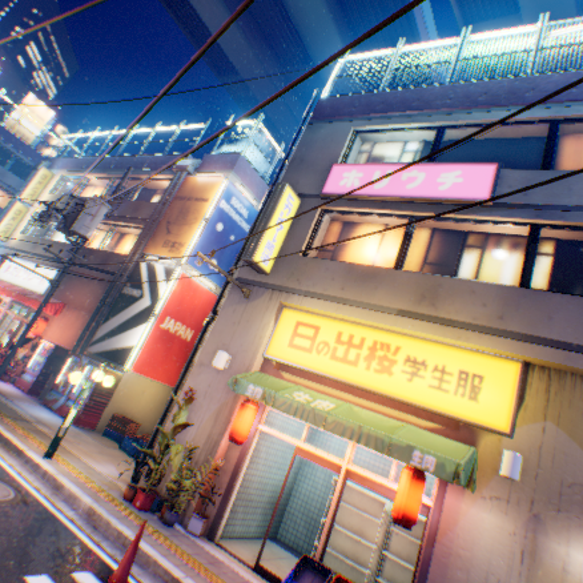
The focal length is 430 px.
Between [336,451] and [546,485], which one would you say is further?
[336,451]

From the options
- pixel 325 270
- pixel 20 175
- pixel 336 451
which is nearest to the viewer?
pixel 325 270

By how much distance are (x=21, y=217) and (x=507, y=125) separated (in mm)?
28128

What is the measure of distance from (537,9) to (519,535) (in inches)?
836

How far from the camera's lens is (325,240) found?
12225 mm

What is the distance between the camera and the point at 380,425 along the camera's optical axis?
8.63m

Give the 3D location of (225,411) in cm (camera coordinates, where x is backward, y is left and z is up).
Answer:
(-1064, 157, -282)

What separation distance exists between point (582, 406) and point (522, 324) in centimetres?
163

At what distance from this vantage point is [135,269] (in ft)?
62.3

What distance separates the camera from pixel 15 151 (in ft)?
121

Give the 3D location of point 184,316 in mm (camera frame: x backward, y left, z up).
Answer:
(-18471, 4547, -960)

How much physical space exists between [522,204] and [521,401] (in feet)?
13.8

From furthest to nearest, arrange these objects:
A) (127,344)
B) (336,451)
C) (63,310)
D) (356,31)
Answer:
(356,31) > (63,310) > (127,344) > (336,451)

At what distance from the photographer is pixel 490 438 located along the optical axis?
8.05m

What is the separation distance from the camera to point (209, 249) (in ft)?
62.1

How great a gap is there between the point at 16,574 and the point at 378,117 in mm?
12643

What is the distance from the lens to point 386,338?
31.5 feet

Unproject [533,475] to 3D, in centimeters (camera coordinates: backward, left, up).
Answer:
(-754, -409, -306)

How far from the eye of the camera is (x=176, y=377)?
739 inches

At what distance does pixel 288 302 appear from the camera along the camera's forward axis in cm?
1112

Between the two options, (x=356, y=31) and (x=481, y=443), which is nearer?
(x=481, y=443)

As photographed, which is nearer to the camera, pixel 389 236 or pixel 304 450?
pixel 304 450

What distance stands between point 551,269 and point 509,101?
15.3 ft
